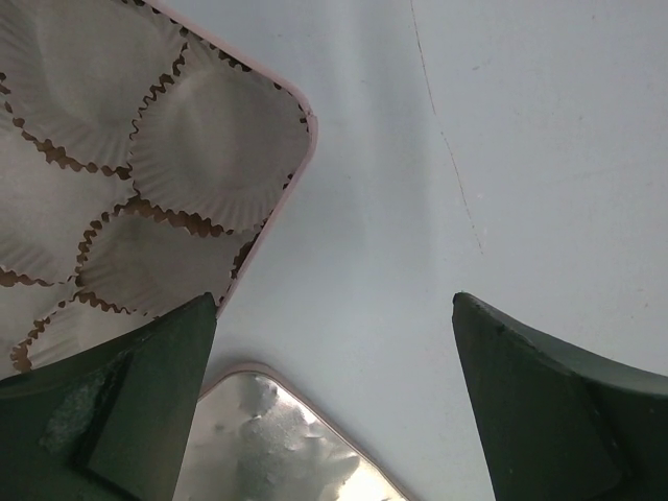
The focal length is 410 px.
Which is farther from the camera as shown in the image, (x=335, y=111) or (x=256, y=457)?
(x=256, y=457)

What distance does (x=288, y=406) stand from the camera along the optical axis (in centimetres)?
22.6

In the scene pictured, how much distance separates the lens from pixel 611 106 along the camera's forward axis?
193 mm

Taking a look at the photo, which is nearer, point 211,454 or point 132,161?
point 132,161

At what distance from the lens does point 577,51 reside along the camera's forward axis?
18.4 centimetres

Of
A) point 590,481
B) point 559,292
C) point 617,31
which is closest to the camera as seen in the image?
point 590,481

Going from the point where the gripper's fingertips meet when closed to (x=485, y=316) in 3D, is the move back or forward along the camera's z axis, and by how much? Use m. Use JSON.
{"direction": "back", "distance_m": 0.034}

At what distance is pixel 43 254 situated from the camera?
19.3cm

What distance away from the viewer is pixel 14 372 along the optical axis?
0.210m

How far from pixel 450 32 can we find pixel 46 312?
234mm

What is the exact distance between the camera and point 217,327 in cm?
21.2

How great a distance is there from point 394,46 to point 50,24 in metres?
0.143

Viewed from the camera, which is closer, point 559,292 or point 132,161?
point 132,161

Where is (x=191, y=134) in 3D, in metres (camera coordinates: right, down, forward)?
(-0.066, -0.054, 0.183)

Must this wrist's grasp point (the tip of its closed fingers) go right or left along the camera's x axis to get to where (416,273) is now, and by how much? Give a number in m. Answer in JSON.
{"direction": "right", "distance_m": 0.043}

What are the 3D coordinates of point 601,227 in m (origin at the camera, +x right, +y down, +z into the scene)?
(0.138, -0.014, 0.210)

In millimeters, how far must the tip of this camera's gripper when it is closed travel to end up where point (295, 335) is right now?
75

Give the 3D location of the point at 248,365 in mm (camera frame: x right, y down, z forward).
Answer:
(-48, 61, 220)

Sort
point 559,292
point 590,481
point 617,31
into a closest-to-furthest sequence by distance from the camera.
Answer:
point 590,481 → point 617,31 → point 559,292

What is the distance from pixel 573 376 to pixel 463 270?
14.2cm

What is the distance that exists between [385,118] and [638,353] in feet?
0.659

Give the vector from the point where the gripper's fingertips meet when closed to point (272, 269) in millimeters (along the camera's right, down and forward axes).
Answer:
(-31, -10, 55)

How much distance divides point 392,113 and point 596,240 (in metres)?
0.128

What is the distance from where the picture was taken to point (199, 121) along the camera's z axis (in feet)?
0.594

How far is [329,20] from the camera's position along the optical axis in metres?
0.173

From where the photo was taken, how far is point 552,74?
7.35 inches

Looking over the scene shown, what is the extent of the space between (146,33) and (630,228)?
251 millimetres
